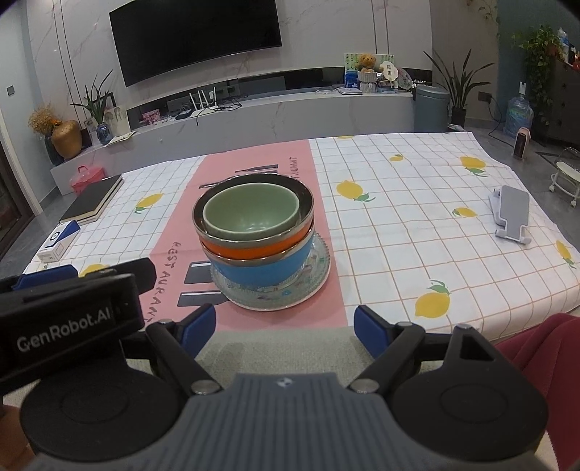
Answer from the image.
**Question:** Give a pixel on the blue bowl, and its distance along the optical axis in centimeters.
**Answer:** <260, 269>, 25.4 cm

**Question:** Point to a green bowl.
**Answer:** <252, 212>

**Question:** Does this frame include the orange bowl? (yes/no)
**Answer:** yes

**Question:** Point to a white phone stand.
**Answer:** <511, 215>

